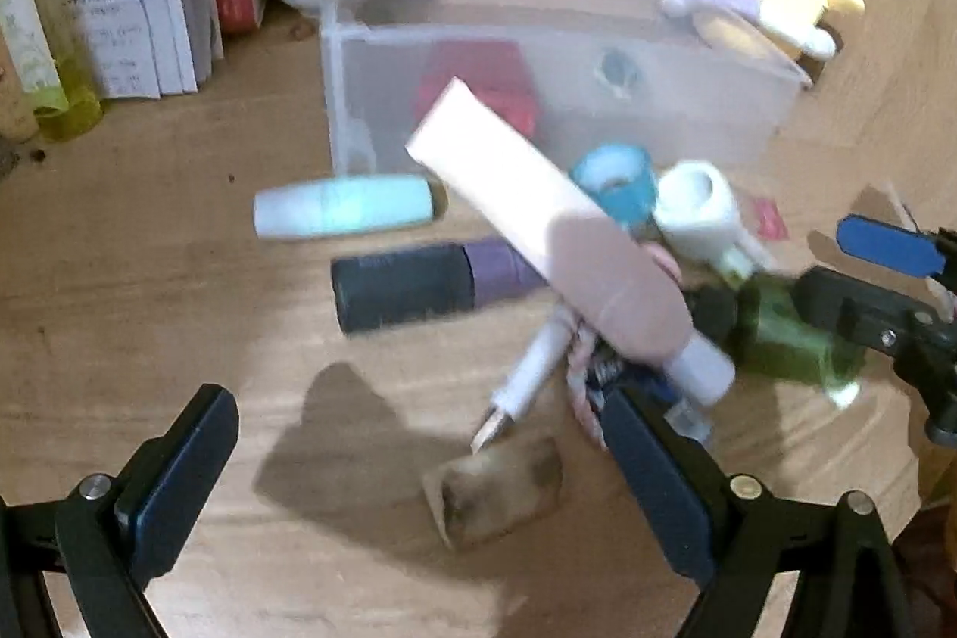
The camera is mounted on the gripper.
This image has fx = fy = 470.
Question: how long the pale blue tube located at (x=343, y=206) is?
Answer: 7.2 cm

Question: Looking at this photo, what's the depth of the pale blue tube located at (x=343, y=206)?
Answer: 18.1 cm

